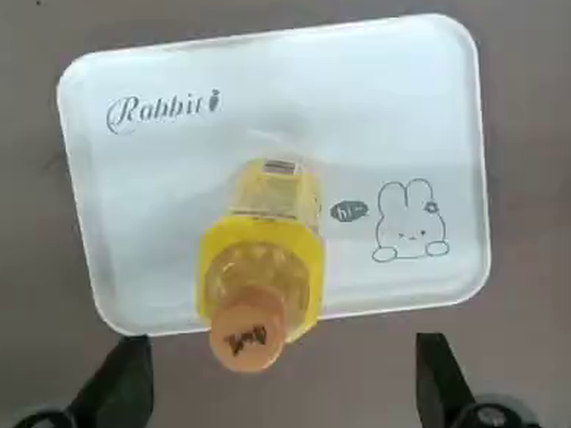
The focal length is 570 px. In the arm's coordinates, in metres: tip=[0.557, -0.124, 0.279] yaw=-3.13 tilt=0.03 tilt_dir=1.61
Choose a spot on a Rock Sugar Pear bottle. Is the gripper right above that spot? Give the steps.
Rock Sugar Pear bottle: pixel (263, 266)
Spot straight below the gripper: (302, 220)
Error right in the picture ≈ -0.016 m
Error up in the picture ≈ -0.009 m
Picture right, in the arm's axes = (cos(yaw), sin(yaw)) = (cos(-3.13), sin(-3.13)) = (-1.000, -0.012)
Picture up, in the arm's axes = (-sin(yaw), cos(yaw)) = (0.012, -1.000)
Move = error right · picture right + error up · picture up = -0.016 · (-1.000, -0.012) + (-0.009) · (0.012, -1.000) = (0.016, 0.009) m
New position = tip + move = (0.557, -0.124) + (0.016, 0.009) = (0.573, -0.115) m
Distance to move = √(0.016² + 0.009²) = 0.018 m
Lined up (within 0.02 m)? 0.018 < 0.02, so yes
